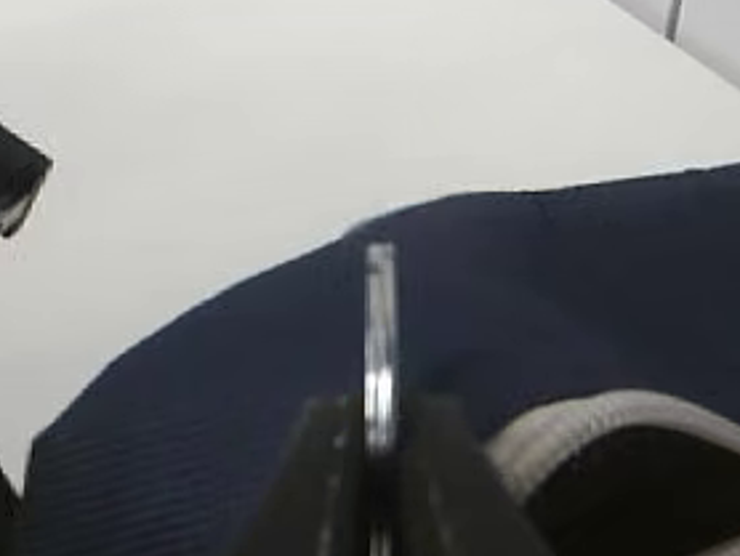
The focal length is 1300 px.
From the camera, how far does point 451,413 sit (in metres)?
0.112

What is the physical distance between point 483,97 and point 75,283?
0.190 m

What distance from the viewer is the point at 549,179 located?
0.527 metres

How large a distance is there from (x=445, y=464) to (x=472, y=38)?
0.504 meters

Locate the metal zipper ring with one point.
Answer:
[376,344]

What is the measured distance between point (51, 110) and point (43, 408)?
0.160m

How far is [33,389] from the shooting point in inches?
18.35

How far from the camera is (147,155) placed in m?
0.544

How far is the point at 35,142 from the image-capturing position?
552mm

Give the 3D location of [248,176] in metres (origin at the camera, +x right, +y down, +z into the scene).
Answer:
(-0.050, -0.042, 0.534)

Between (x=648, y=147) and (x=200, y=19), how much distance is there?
216 millimetres

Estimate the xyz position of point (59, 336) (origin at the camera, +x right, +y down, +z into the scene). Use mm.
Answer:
(-113, 21, 482)

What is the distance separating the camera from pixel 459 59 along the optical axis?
57.9 cm

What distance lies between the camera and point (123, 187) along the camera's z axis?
20.98 inches

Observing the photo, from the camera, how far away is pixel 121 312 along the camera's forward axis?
48.8 centimetres
